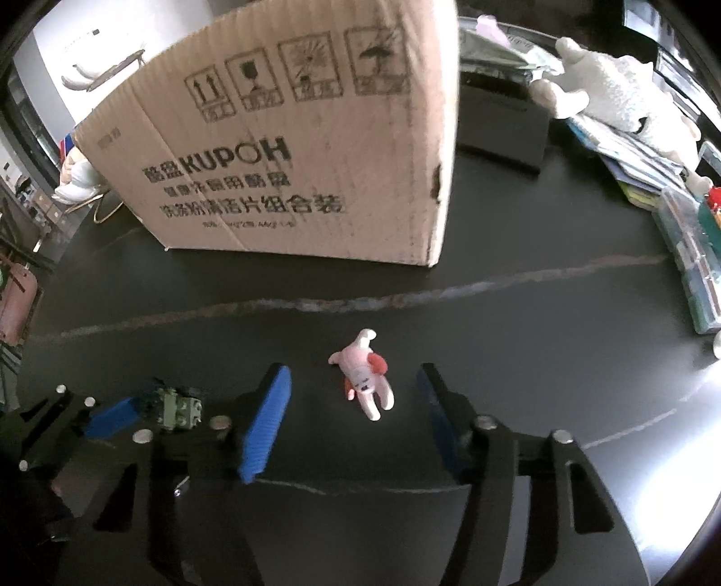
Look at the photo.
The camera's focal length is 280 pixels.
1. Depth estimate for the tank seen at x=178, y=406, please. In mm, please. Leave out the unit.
104
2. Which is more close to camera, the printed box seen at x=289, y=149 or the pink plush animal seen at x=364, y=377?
printed box
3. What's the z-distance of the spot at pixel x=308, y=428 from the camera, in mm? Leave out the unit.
130
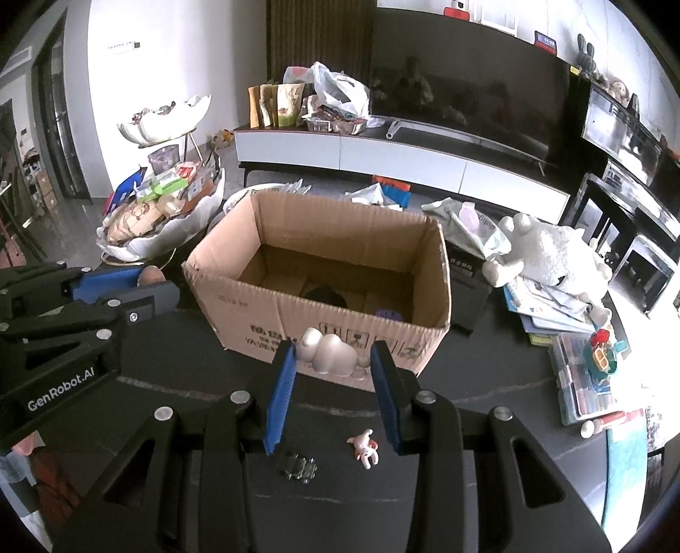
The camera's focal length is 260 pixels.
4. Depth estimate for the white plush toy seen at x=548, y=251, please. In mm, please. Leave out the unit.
323
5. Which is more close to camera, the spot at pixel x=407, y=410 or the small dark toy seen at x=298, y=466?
spot at pixel x=407, y=410
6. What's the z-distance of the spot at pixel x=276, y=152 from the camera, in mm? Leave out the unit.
1346
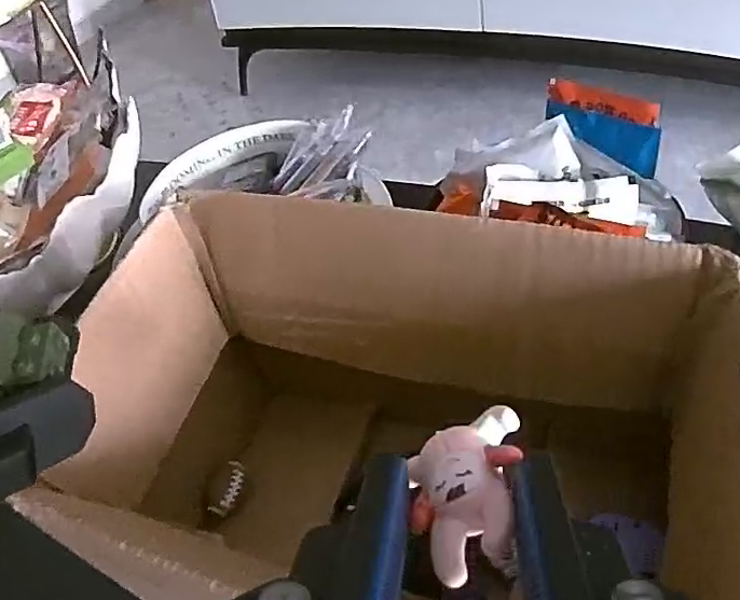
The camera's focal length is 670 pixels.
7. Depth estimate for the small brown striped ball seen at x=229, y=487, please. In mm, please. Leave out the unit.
318
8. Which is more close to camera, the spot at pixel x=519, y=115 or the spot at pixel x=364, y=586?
spot at pixel x=364, y=586
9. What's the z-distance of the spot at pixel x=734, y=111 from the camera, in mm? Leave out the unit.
1238
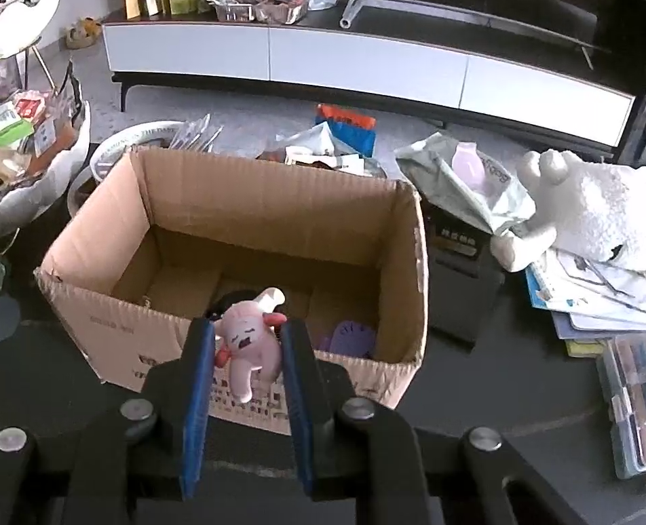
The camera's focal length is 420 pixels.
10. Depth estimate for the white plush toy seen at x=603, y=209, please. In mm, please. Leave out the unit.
381
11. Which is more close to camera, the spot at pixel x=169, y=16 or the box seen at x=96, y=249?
box seen at x=96, y=249
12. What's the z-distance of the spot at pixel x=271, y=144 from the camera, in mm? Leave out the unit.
432
